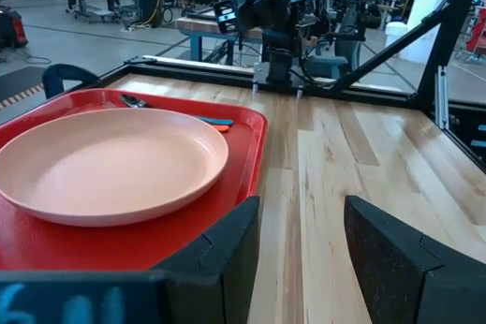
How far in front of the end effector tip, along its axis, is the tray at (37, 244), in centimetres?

Approximately 13.5 centimetres.

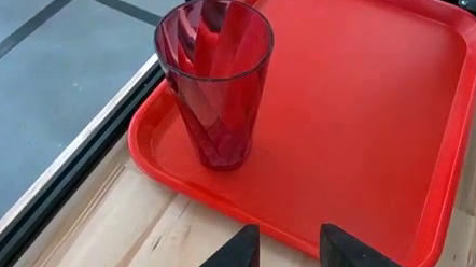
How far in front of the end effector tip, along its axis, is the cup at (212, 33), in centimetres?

Approximately 22.9 centimetres.

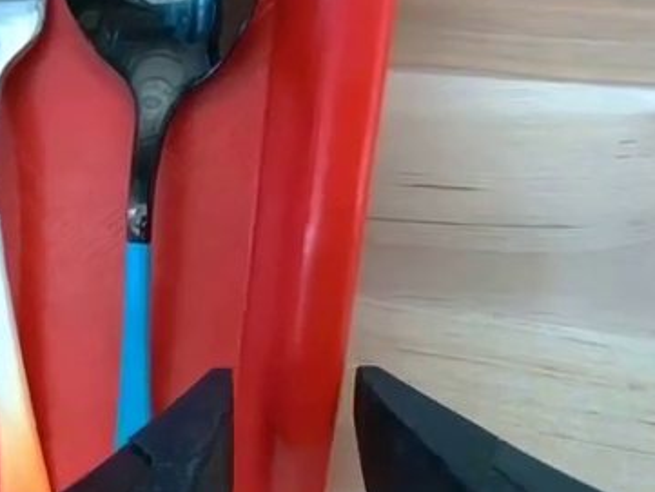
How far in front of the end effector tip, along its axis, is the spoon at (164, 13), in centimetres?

Approximately 2.6 centimetres.

